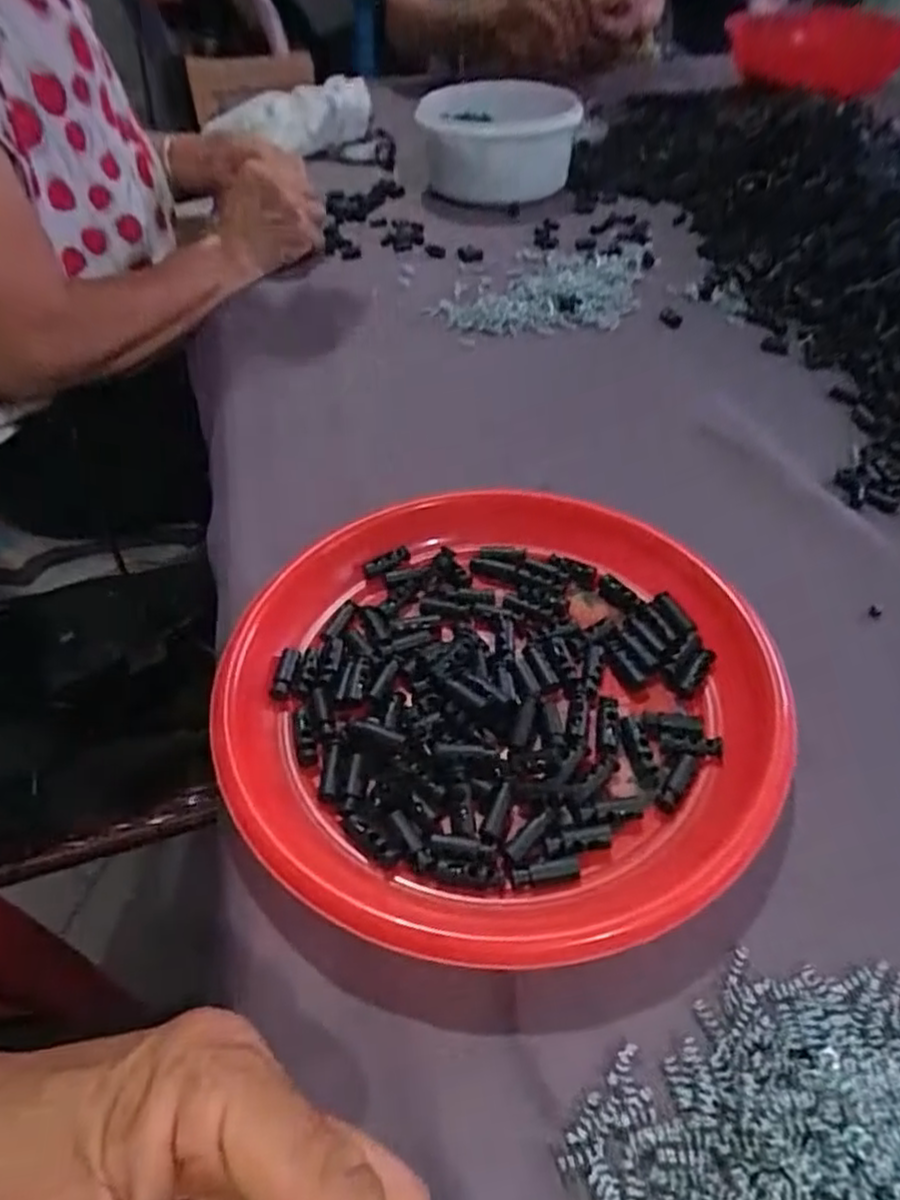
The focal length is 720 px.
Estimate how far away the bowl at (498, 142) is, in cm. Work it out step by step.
Edges: (414, 119), (583, 119)
True size ≈ 18.1 cm
Size in the image = 583 − 414 = 169 px
Depth = focal length × true size ÷ size in the image = 720 × 18.1 ÷ 169 = 77.1 cm
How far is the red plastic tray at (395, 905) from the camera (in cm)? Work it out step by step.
Edges: (209, 728), (797, 728)
True size ≈ 24.9 cm
Size in the image = 797 − 209 = 588 px
Depth = focal length × true size ÷ size in the image = 720 × 24.9 ÷ 588 = 30.5 cm
